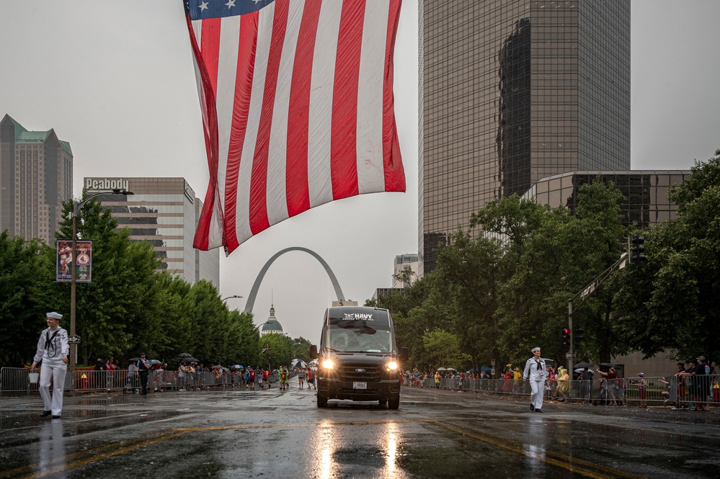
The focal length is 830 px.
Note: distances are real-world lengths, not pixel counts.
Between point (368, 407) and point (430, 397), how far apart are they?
12522 millimetres

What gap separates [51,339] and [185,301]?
52683 millimetres

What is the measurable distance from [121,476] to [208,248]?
8.67 m

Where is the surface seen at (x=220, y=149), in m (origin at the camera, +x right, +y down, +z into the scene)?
(-2.42, -1.57, 14.47)

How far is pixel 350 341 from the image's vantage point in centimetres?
2114

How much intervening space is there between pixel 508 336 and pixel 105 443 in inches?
1713

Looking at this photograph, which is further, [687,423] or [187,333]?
[187,333]

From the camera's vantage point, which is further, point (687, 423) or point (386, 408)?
point (386, 408)

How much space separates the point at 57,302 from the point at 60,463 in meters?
38.0

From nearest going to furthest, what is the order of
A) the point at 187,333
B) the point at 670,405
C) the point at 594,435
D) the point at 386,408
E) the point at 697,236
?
the point at 594,435 < the point at 386,408 < the point at 670,405 < the point at 697,236 < the point at 187,333

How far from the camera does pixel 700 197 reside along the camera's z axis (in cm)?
3481

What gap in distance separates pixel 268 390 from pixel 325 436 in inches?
1675

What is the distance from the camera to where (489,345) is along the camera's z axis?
57688 mm

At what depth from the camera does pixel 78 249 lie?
34.4 meters

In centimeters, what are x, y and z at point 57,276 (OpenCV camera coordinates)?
(-1221, 148, 3356)

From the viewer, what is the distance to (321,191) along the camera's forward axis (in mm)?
13719

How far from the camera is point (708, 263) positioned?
107 ft

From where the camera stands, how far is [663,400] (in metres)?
28.5

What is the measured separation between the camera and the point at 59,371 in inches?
537

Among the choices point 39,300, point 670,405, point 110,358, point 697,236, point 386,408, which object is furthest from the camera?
point 110,358

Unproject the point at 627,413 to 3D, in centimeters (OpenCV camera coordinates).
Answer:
(654, 427, 2036)

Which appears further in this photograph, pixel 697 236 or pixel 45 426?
pixel 697 236

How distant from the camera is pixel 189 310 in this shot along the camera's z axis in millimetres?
66688
